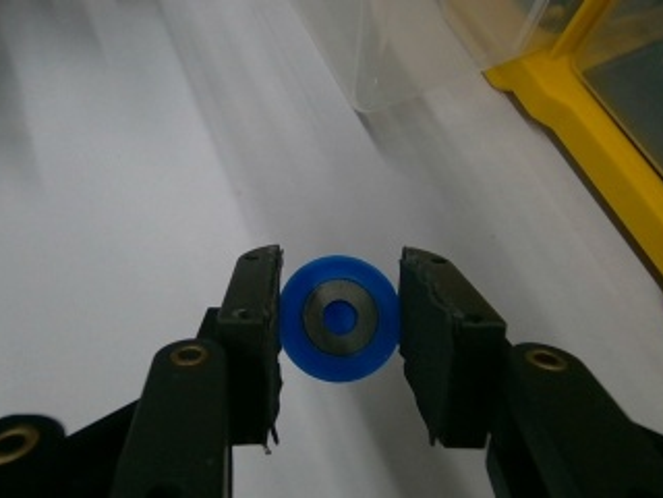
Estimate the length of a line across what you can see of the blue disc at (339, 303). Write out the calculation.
Actual span ≈ 2.3 cm
Endpoints: (339, 256), (339, 380)
Span in the image = 380 − 256 = 124 px
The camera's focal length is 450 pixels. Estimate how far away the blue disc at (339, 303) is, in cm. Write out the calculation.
Depth = focal length × actual span ÷ span in the image = 450 × 2.3 ÷ 124 = 8.3 cm
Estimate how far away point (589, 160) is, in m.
0.175
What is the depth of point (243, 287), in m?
0.084
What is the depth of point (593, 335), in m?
0.164
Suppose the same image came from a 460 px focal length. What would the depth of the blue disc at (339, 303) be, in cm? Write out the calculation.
Depth = focal length × actual span ÷ span in the image = 460 × 2.3 ÷ 124 = 8.5 cm
